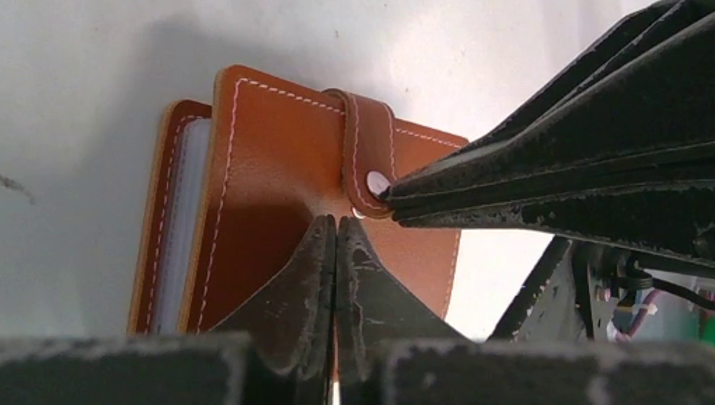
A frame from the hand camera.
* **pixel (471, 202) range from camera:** 134 millimeters
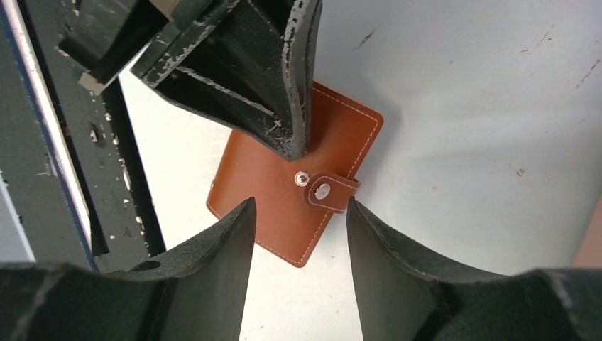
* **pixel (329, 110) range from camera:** 163 millimeters
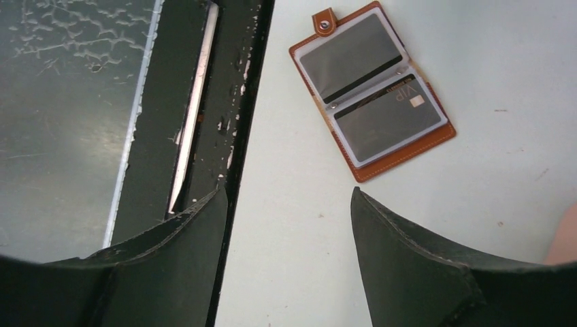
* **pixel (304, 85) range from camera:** 306 millimeters
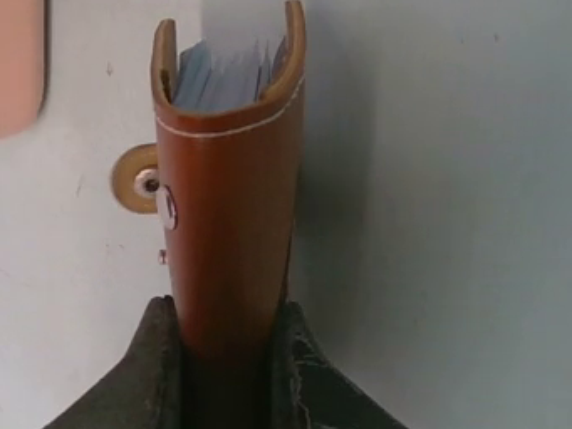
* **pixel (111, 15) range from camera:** 227 millimeters
